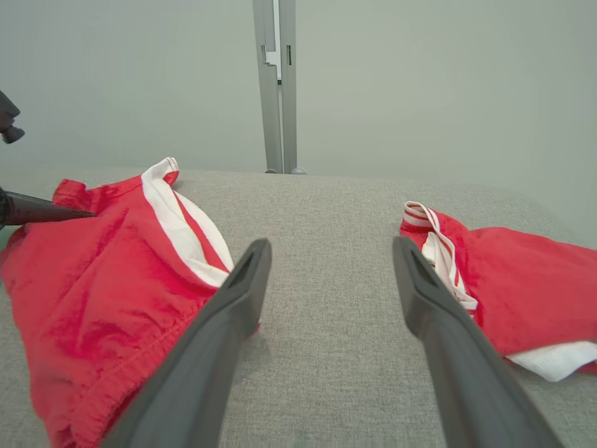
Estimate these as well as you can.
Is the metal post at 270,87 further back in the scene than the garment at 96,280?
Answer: Yes.
